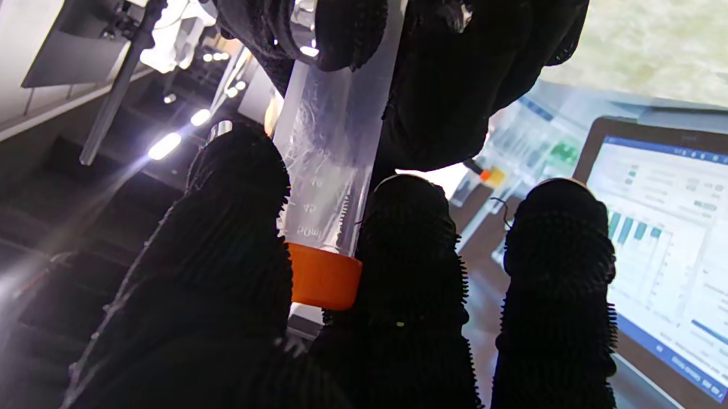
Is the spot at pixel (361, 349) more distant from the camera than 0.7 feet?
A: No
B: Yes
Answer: A
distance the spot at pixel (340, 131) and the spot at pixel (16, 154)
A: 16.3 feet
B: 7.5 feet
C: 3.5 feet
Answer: A
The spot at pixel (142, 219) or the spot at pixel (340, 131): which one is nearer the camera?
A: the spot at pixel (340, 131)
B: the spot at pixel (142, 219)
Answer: A
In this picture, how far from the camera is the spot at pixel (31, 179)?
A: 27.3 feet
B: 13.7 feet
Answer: B
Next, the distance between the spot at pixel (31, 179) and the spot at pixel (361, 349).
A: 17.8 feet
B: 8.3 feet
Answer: A
